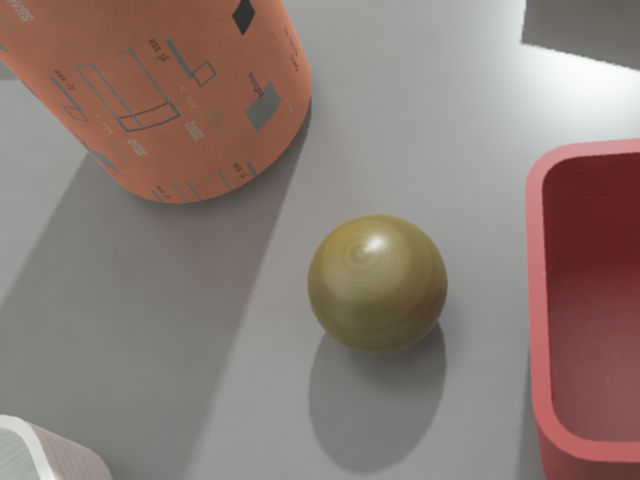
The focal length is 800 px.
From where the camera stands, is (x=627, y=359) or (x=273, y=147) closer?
(x=627, y=359)

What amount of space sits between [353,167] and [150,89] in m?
0.078

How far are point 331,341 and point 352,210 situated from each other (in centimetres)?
4.6

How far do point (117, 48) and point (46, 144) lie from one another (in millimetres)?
121

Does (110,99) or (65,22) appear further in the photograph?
(110,99)

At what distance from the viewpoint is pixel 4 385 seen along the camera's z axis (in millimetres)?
271

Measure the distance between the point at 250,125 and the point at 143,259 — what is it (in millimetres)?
63

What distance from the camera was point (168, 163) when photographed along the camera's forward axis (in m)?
0.256

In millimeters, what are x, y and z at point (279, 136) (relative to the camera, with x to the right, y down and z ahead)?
(-14, -35, 271)

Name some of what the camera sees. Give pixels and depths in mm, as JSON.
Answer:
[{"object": "ball", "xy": [377, 284], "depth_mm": 209}]

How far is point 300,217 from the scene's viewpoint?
270 mm

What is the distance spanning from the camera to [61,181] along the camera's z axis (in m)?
0.306

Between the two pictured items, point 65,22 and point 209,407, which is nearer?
point 65,22

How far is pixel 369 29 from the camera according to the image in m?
0.299

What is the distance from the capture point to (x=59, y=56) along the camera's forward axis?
0.692ft

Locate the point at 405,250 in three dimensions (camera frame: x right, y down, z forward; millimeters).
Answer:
(23, 3, 212)

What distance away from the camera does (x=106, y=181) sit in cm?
30.0

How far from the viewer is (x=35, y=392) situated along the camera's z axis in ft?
0.875
